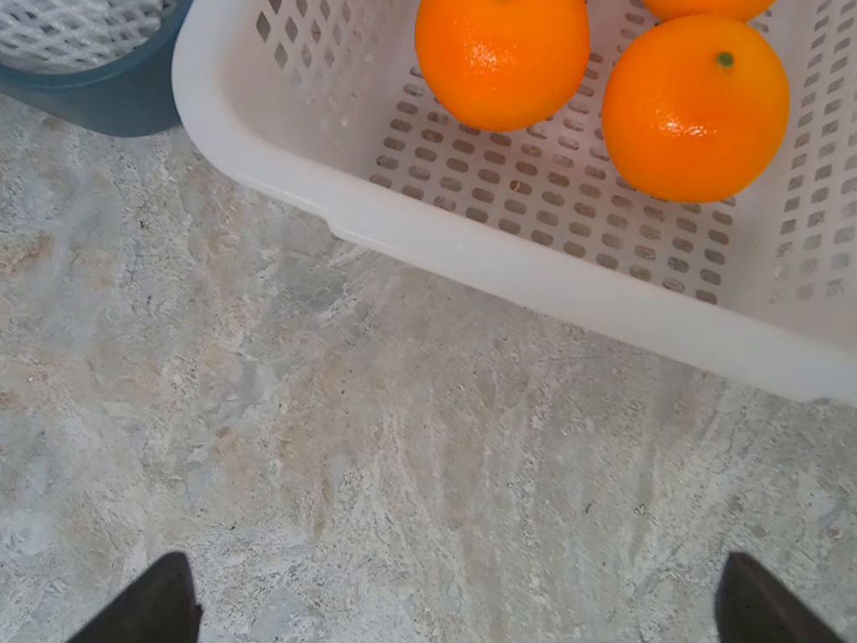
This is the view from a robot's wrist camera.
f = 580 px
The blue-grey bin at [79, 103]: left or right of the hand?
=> left
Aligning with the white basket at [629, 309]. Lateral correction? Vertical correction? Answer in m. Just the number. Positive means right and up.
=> (0.051, 0.000)
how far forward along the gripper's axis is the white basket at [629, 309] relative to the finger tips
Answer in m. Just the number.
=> 0.077
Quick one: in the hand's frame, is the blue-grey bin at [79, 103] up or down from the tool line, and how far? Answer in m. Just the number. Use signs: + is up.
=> 0.033
